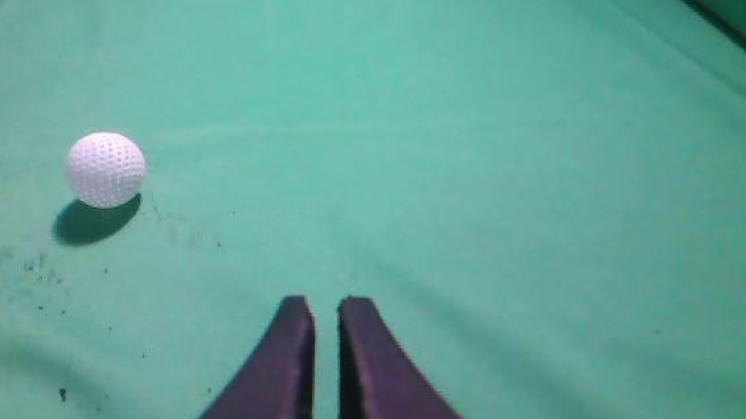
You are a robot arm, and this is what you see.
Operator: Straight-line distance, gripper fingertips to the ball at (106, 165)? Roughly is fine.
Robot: 23 cm
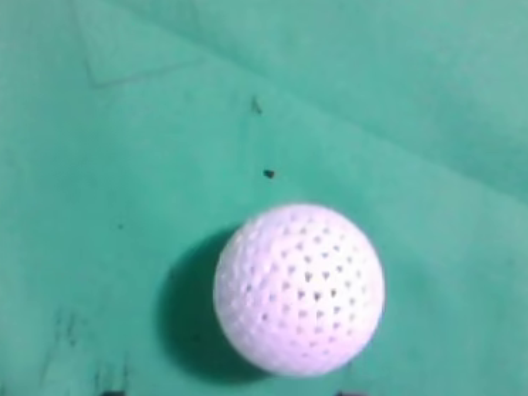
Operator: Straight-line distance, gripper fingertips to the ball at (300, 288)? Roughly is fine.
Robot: 4 cm
